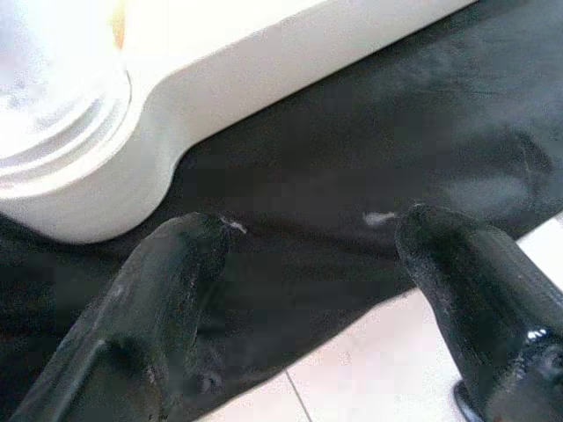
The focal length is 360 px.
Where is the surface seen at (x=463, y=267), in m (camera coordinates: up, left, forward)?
(-0.012, -0.035, 0.071)

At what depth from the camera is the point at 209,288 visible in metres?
0.088

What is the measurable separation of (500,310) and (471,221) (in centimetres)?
2.1

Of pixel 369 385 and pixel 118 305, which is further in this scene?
pixel 369 385

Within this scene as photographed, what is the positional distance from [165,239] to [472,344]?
63mm

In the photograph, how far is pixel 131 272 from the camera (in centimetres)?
6.6

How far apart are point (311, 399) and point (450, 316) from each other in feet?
2.329

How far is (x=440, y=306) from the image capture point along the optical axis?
78 millimetres

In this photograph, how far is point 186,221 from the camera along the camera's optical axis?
0.084 metres

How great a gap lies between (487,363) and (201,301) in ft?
0.192

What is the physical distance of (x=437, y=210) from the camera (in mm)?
87

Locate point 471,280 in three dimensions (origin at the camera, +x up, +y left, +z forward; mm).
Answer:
(-14, -35, 68)

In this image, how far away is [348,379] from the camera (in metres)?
0.701

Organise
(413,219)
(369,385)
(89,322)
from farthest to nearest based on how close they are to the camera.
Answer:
(369,385) → (413,219) → (89,322)

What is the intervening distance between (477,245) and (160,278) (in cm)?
6.1

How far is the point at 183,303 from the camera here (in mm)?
69

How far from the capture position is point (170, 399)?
0.225 feet

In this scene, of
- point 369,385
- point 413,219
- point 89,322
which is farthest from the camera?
point 369,385

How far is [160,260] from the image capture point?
0.068 meters

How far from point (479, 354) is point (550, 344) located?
0.014 m

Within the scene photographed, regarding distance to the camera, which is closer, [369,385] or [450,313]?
[450,313]

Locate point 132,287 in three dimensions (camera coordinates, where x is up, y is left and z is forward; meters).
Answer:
(-0.014, 0.027, 0.063)

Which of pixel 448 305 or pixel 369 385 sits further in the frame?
pixel 369 385
